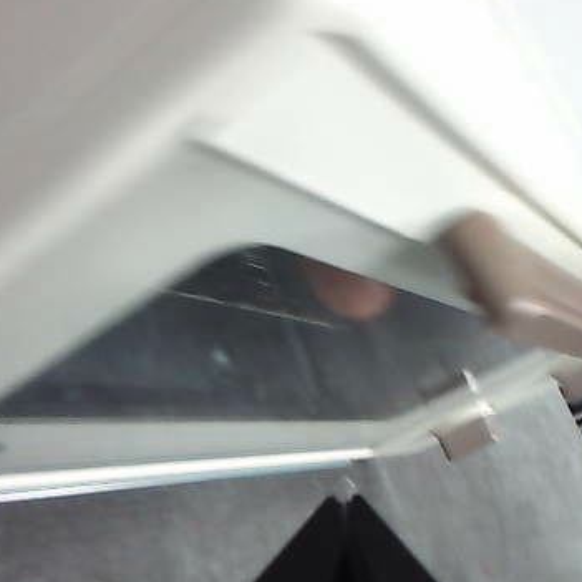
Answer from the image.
<question>How far does the hand need to go straight ahead to be even with the tan door handle?</question>
<answer>0.054 m.</answer>
<question>Is the target, the tan door handle, left or right of where the fingers are?</question>
<answer>Right.</answer>
<question>How much up or down, in tool terms, separates the jaws' aim from the tan door handle?</question>
<answer>0.018 m up.</answer>
